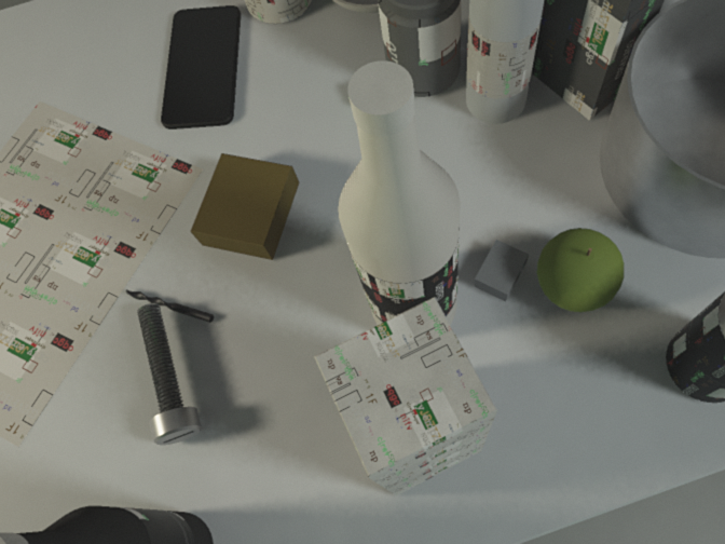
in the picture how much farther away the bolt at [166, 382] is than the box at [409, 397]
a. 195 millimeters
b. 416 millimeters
a. 195 millimeters
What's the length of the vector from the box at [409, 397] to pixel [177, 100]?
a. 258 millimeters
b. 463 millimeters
b. 463 millimeters
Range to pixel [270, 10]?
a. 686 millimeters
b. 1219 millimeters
a. 686 millimeters
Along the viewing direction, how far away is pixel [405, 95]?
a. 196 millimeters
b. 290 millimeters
b. 290 millimeters
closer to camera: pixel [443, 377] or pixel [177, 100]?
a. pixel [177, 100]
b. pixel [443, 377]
b. pixel [443, 377]
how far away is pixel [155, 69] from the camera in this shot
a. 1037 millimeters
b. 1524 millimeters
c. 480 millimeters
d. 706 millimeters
d. 706 millimeters
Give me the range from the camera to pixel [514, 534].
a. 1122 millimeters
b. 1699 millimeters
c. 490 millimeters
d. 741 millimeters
c. 490 millimeters
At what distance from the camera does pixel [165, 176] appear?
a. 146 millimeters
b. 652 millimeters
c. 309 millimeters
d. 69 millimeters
b. 652 millimeters
